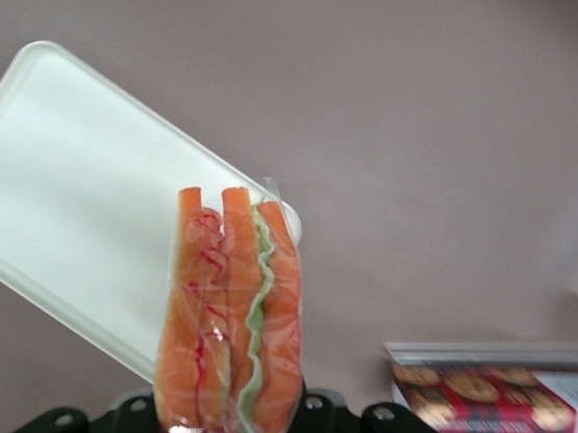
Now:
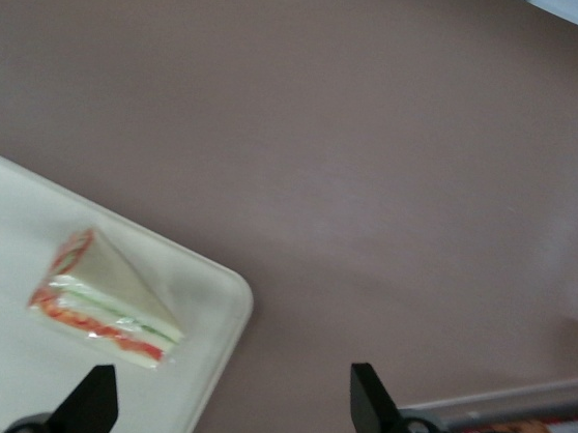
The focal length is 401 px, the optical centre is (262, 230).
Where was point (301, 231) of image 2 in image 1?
[352, 179]
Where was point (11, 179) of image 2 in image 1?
[111, 99]
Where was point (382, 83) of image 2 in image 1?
[445, 58]
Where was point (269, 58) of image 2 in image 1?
[348, 22]
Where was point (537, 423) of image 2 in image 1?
[524, 369]
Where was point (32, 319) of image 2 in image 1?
[114, 220]
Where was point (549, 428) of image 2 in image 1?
[534, 373]
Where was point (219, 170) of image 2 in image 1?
[289, 116]
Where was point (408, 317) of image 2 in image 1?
[432, 268]
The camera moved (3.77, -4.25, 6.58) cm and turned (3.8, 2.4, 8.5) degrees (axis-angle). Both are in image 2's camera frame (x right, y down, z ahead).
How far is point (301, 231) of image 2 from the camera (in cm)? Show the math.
In image 1: (352, 179)
Lens distortion: small
With the camera's turn undone = (352, 179) rotated by (-3.8, -2.4, -8.5) degrees = (328, 195)
Parallax in y = 195 - 231 = -36 px
Pixels from centre = 195 - 230 = -35 px
Depth = (focal length * move down - pixels from centre * move ahead) / parallax = (401 * (-4.25) - (-35) * 6.58) / (-36) = (-1704.25 - (-230.3)) / (-36) = -1473.95 / (-36) = 40.9 cm
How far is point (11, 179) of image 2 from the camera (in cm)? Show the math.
In image 1: (111, 99)
Lens distortion: small
With the camera's turn undone = (111, 99) rotated by (-3.8, -2.4, -8.5) degrees = (79, 151)
Parallax in x = 79 - 11 = 68 px
Pixels from centre = 79 - 262 = -183 px
Depth = (focal length * move right - pixels from centre * move ahead) / parallax = (401 * 3.77 - (-183) * 6.58) / 68 = (1511.77 - (-1204.14)) / 68 = 2715.91 / 68 = 39.9 cm
